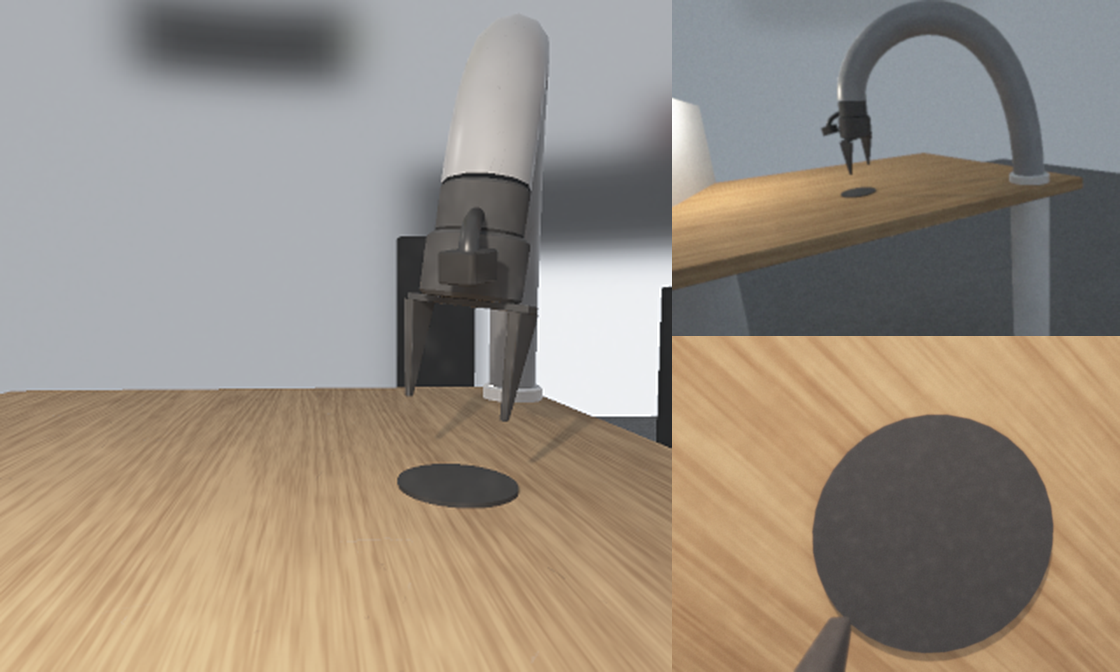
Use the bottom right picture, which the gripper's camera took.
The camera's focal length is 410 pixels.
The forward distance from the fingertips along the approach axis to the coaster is 59 millimeters.
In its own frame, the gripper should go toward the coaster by 17 millimeters left and 6 millimeters up.
